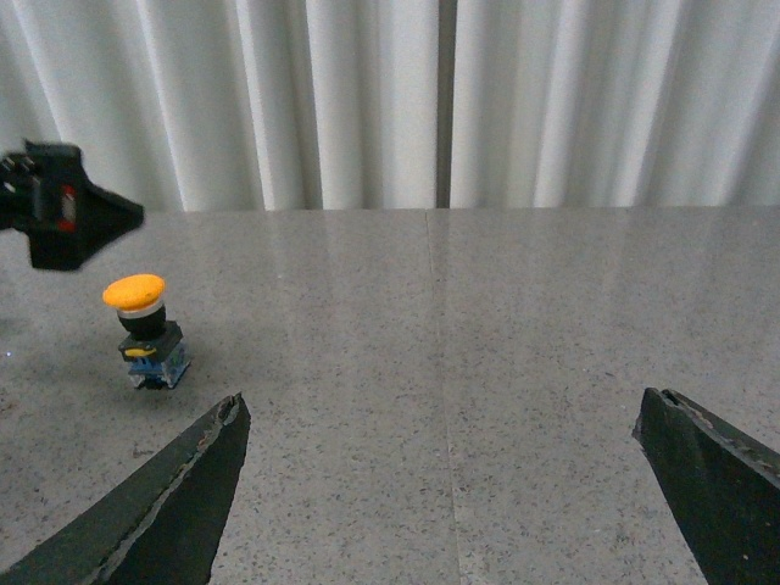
To fit around the yellow cap, the fingers should spread 3.6 cm.
